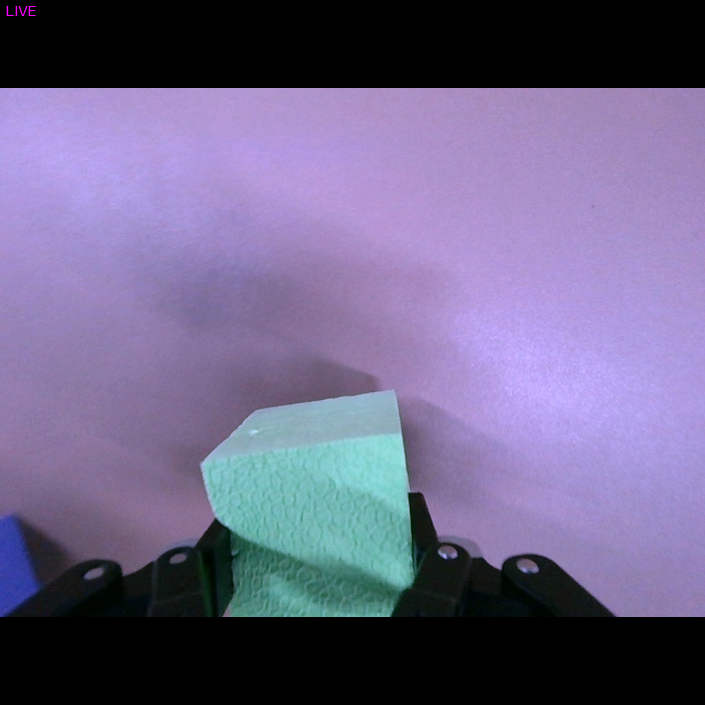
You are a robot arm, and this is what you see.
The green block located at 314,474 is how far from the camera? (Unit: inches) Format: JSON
{"estimate_in": 5.1}
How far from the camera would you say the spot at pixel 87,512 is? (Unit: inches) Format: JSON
{"estimate_in": 8.5}
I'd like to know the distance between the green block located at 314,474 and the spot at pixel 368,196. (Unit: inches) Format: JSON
{"estimate_in": 5.0}
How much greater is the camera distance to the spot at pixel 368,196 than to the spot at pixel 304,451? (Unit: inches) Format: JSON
{"estimate_in": 2.5}
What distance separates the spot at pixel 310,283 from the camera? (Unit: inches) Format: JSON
{"estimate_in": 7.8}
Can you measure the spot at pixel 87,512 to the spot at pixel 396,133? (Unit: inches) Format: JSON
{"estimate_in": 9.4}
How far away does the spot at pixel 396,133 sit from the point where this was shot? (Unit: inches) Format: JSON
{"estimate_in": 7.5}
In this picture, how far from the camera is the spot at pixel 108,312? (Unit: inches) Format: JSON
{"estimate_in": 8.2}
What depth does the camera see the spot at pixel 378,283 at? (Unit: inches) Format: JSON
{"estimate_in": 7.7}
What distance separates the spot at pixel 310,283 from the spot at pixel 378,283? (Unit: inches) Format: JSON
{"estimate_in": 1.2}
